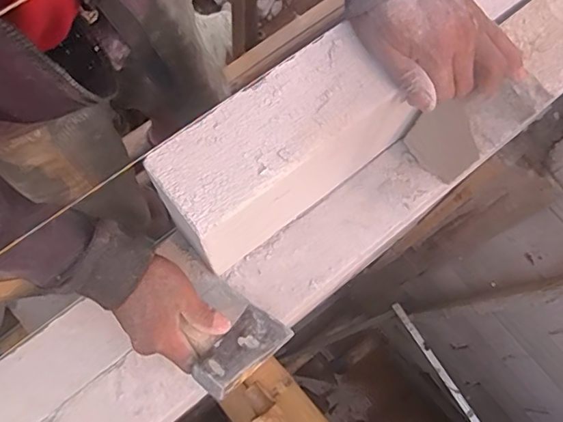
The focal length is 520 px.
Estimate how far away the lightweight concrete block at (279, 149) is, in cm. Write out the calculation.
Edges: (173, 221), (379, 66)
Real size ≈ 23.5 cm
Size in pixels = √((379 - 173)² + (221 - 66)²) = 258 px
Depth = focal length · real size / size in pixels = 520 · 23.5 / 258 = 47.4 cm
